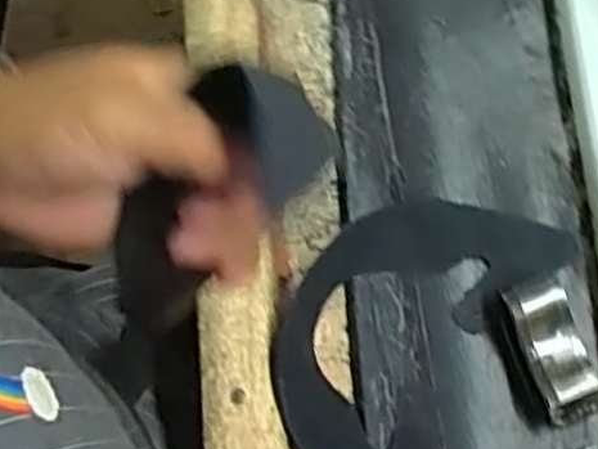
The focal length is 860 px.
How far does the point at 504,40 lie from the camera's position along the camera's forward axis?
1.756 ft

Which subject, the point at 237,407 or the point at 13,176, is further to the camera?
the point at 237,407

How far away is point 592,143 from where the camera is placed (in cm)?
48.2

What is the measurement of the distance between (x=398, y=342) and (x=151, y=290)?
15.6 centimetres

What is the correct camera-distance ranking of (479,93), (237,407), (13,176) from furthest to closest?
(479,93) → (237,407) → (13,176)

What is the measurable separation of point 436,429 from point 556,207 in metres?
0.148

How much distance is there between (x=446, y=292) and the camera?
483 millimetres

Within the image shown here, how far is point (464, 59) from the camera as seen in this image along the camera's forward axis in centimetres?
53.0

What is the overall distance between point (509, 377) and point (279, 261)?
14.4cm

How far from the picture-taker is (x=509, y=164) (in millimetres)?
505

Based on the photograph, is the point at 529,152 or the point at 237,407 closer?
the point at 237,407

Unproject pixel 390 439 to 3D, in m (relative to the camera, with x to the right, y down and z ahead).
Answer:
(0.048, 0.111, 0.448)

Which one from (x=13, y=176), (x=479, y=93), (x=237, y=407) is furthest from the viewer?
(x=479, y=93)

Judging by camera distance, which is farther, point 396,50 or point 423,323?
point 396,50

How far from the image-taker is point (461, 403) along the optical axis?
0.460 metres

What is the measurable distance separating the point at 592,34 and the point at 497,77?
2.51 inches

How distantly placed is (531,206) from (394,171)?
0.083m

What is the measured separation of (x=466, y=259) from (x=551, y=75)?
13.5cm

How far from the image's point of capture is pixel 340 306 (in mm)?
475

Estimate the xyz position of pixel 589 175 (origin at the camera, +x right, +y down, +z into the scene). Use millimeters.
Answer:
(168, -28, 482)

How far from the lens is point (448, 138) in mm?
512

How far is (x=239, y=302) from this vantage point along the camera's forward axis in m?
0.445

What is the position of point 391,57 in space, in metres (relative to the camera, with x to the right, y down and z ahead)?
(0.057, -0.103, 0.525)
